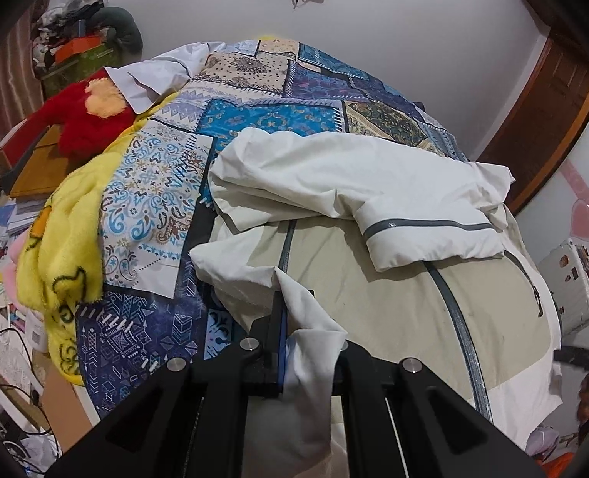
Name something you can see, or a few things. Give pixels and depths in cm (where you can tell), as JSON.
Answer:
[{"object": "red plush toy", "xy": [87, 115]}, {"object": "bed", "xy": [156, 190], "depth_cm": 23.1}, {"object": "yellow blanket", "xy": [59, 261]}]

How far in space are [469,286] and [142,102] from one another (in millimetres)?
652

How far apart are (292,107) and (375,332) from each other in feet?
1.367

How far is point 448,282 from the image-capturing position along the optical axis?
199 millimetres

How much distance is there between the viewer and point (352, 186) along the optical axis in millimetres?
263

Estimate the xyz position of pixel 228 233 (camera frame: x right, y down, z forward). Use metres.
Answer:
(-0.074, -0.007, 0.259)

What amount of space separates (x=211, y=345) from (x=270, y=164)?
208 millimetres

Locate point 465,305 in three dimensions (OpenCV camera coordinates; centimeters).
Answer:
(16.2, 6.3, 17.5)

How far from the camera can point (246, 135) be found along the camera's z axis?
0.269 m

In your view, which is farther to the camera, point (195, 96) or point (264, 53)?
point (264, 53)

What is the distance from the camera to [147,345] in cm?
18.1

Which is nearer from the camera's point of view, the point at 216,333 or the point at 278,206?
the point at 216,333

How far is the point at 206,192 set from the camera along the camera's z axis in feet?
0.932

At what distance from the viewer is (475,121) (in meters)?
1.527

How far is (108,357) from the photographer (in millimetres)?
162

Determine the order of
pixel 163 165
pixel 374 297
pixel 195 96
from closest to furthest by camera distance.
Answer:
pixel 374 297, pixel 163 165, pixel 195 96

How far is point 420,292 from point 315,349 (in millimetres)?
156

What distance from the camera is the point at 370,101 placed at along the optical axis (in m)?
0.466
